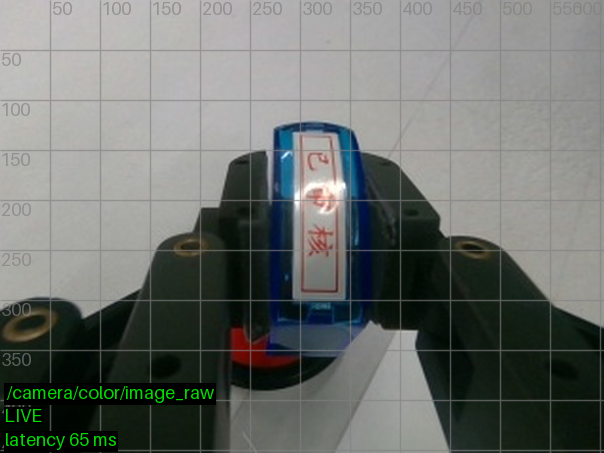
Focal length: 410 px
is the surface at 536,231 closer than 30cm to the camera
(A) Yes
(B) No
A
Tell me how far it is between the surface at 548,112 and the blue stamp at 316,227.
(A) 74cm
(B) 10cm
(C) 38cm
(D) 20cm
D
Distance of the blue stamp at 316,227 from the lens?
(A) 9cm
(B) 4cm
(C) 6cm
A
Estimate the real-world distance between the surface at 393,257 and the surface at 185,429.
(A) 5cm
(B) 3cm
A
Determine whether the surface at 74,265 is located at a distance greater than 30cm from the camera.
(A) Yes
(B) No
B
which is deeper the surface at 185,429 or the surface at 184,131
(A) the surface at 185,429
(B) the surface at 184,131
B
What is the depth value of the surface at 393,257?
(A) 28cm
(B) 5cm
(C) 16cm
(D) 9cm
D
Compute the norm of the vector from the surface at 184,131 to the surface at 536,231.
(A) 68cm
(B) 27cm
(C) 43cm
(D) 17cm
D
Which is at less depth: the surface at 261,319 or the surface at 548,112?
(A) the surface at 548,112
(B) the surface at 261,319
B
